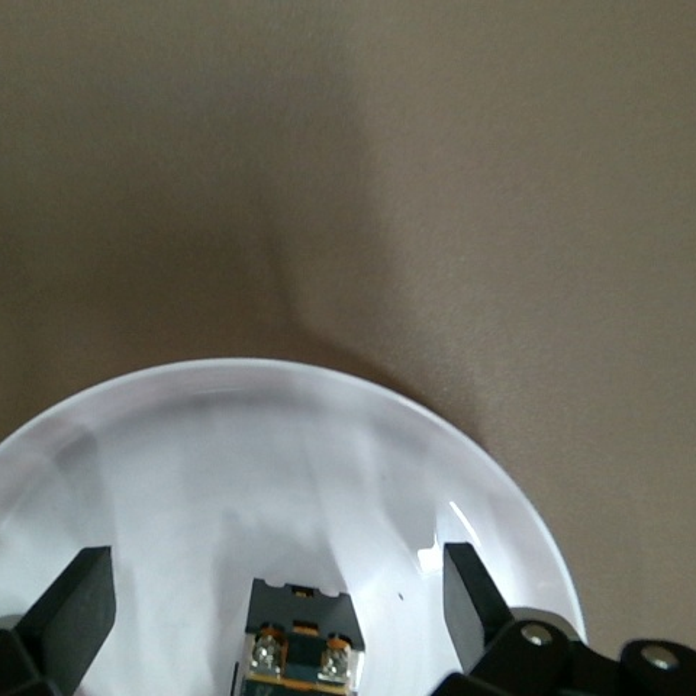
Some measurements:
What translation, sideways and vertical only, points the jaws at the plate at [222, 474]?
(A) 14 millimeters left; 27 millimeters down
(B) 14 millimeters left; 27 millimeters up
B
